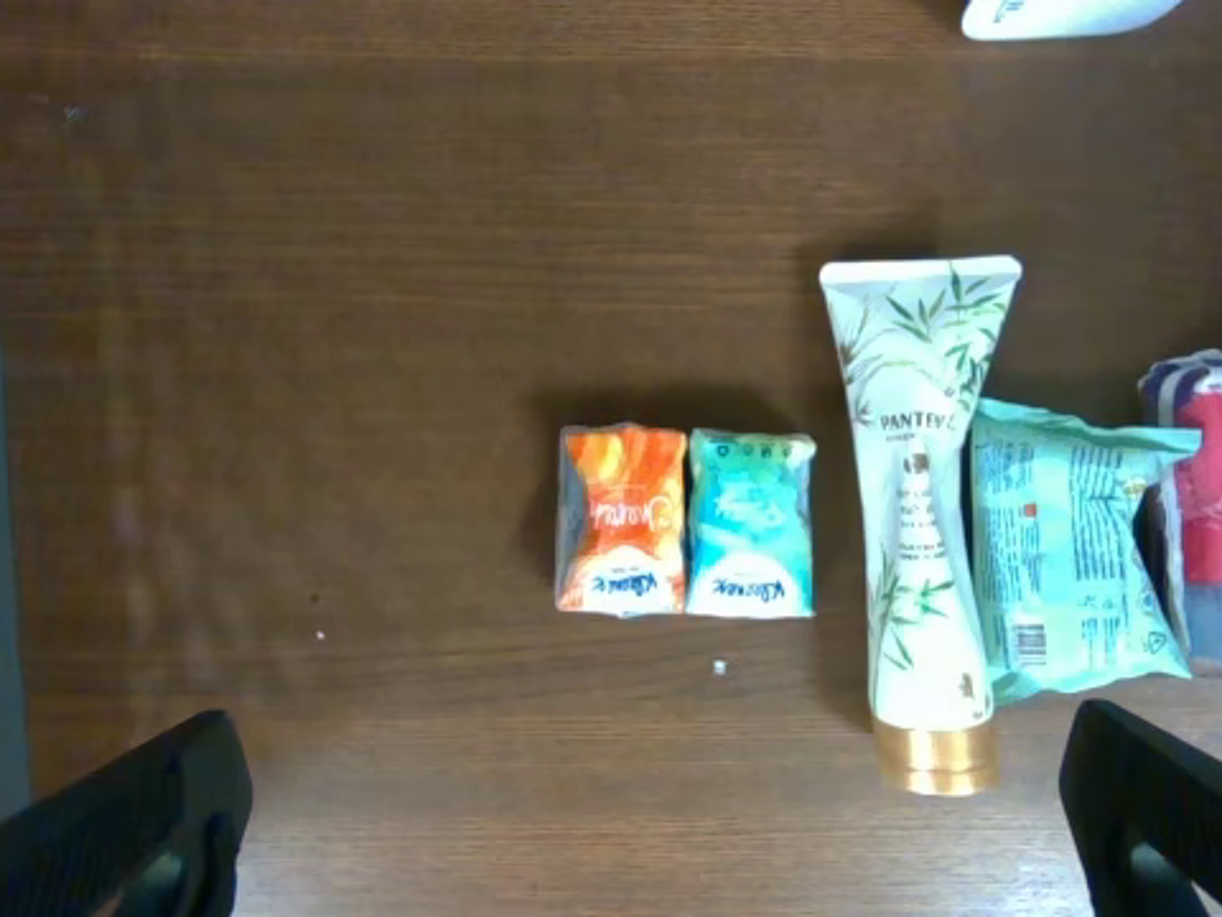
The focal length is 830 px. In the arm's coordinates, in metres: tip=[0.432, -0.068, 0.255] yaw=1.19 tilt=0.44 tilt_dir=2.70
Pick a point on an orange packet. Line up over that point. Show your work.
Orange packet: at (622, 510)
Going straight down, the gripper lands at: (643, 536)
Gap right in the image ≈ -0.009 m
Gap up in the image ≈ 0.011 m
Image right, in the arm's axes = (cos(yaw), sin(yaw)) = (cos(1.19), sin(1.19)) = (0.372, 0.928)
Image up, in the arm's axes = (-sin(yaw), cos(yaw)) = (-0.928, 0.372)
Move = gap right × image right + gap up × image up = -0.009 × (0.372, 0.928) + 0.011 × (-0.928, 0.372) = (-0.014, -0.004) m
Target = tip + move = (0.432, -0.068) + (-0.014, -0.004) = (0.418, -0.072) m
Distance to move = √((-0.014)² + (-0.004)²) = 0.015 m
Lined up before moving (within 0.02 m)? 0.015 < 0.02, so yes
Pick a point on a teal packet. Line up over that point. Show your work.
Teal packet: at (1075, 625)
Going straight down, the gripper lands at: (643, 536)
Gap right in the image ≈ 0.174 m
Gap up in the image ≈ -0.034 m
Image right, in the arm's axes = (cos(yaw), sin(yaw)) = (cos(1.19), sin(1.19)) = (0.372, 0.928)
Image up, in the arm's axes = (-sin(yaw), cos(yaw)) = (-0.928, 0.372)
Move = gap right × image right + gap up × image up = 0.174 × (0.372, 0.928) + (-0.034) × (-0.928, 0.372) = (0.096, 0.149) m
Target = tip + move = (0.432, -0.068) + (0.096, 0.149) = (0.528, 0.081) m
Distance to move = √(0.096² + 0.149²) = 0.177 m
Lined up before moving (within 0.02 m)? 0.177 ≥ 0.02, so no
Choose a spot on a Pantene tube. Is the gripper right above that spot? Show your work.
Pantene tube: at (917, 309)
Going straight down, the gripper lands at: (643, 536)
Gap right in the image ≈ 0.106 m
Gap up in the image ≈ 0.091 m
Image right, in the arm's axes = (cos(yaw), sin(yaw)) = (cos(1.19), sin(1.19)) = (0.372, 0.928)
Image up, in the arm's axes = (-sin(yaw), cos(yaw)) = (-0.928, 0.372)
Move = gap right × image right + gap up × image up = 0.106 × (0.372, 0.928) + 0.091 × (-0.928, 0.372) = (-0.045, 0.132) m
Target = tip + move = (0.432, -0.068) + (-0.045, 0.132) = (0.387, 0.064) m
Distance to move = √((-0.045)² + 0.132²) = 0.139 m
Lined up (within 0.02 m)? 0.139 ≥ 0.02, so no
